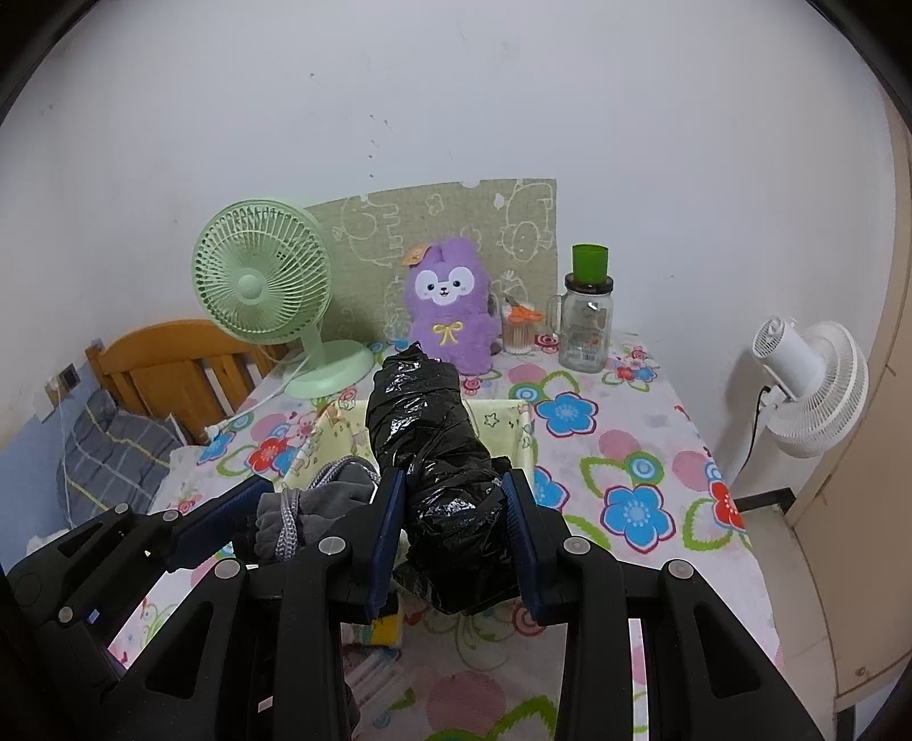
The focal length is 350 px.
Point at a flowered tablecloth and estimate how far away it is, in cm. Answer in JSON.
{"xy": [627, 456], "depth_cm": 36.4}
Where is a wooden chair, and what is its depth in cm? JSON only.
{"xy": [166, 371], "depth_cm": 74.2}
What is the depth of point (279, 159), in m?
0.480
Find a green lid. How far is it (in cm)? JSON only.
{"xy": [590, 265], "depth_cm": 43.3}
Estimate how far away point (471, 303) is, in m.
0.514
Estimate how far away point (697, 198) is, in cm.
44.5
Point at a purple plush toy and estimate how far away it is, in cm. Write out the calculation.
Position in the image: (451, 308)
Opposite edges: (408, 311), (489, 304)
Size in the image = √((489 − 408)² + (311 − 304)²) = 81 px
Real size ≈ 12.5 cm
Depth = focal length × real size / size in the image = 350 × 12.5 / 81 = 54.0 cm
